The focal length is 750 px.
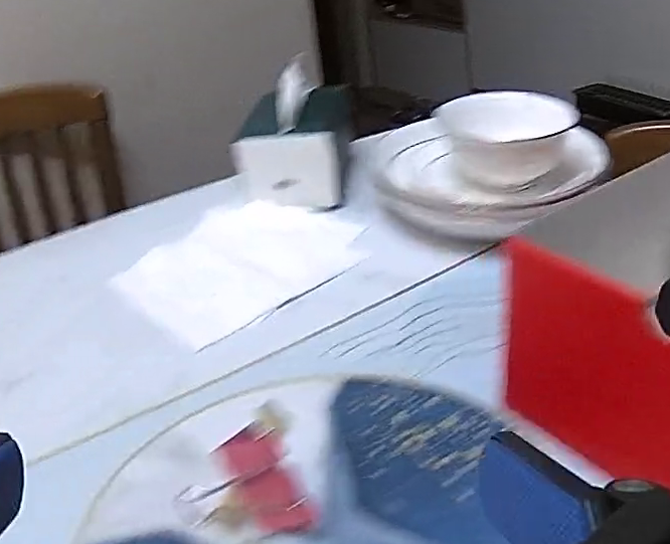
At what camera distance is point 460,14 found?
108.83 inches

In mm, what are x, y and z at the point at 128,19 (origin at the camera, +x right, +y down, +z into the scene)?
(-364, -454, 1261)

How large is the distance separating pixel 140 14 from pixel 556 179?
3.106ft

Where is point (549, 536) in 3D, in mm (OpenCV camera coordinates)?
(34, 41, 110)

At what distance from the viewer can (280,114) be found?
685mm

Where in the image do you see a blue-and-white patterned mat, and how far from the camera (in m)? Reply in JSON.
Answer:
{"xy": [362, 497], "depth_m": 0.370}

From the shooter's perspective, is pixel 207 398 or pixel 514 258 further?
pixel 207 398

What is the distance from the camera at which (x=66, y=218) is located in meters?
1.27

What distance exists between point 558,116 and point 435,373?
10.43 inches

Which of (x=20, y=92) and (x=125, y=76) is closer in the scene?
(x=20, y=92)

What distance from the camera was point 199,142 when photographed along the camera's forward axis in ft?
4.71

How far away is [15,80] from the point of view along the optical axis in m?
1.18

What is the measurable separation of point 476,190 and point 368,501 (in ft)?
1.01

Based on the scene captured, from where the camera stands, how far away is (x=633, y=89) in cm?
222.2

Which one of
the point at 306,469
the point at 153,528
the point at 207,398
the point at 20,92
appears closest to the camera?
the point at 153,528

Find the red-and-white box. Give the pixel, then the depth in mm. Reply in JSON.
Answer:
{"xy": [644, 376], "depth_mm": 317}

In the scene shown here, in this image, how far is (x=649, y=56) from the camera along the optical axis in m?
2.12

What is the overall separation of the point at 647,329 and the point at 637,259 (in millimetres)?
156

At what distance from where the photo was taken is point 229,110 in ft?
4.75
